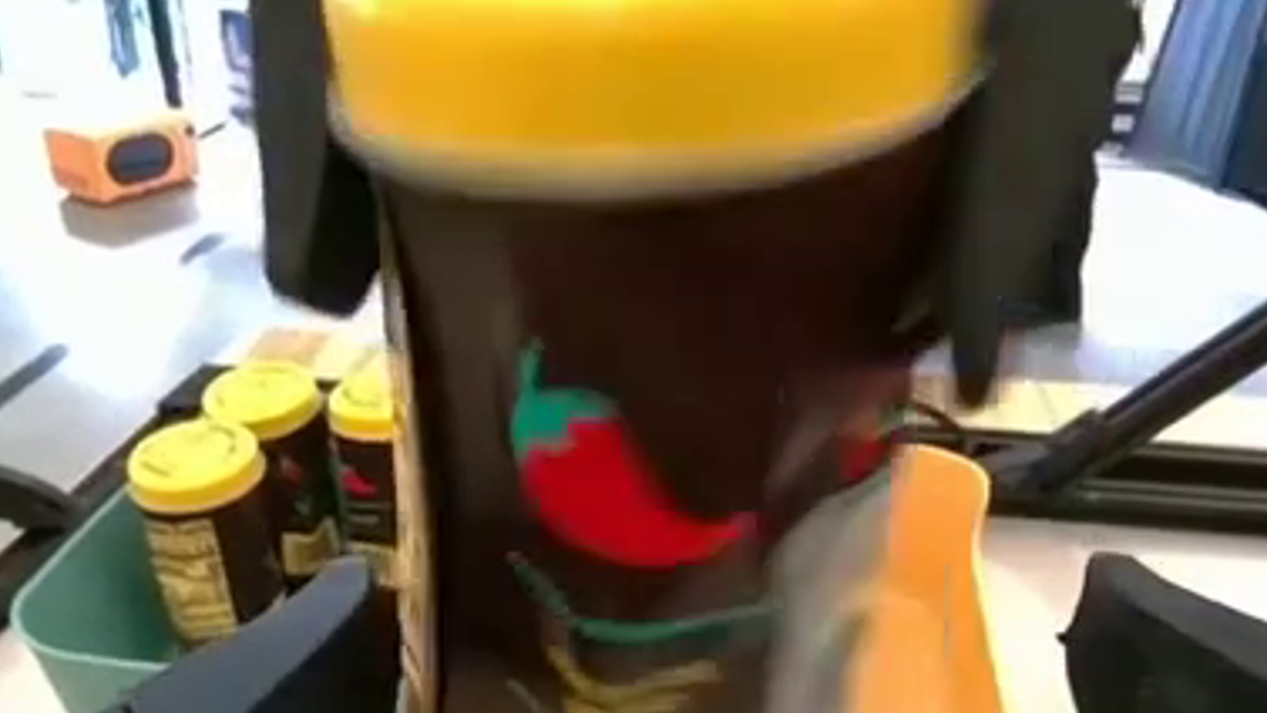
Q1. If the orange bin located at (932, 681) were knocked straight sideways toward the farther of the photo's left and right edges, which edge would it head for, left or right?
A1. left

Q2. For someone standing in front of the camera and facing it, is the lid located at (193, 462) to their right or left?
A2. right

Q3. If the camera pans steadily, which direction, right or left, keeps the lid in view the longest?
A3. left

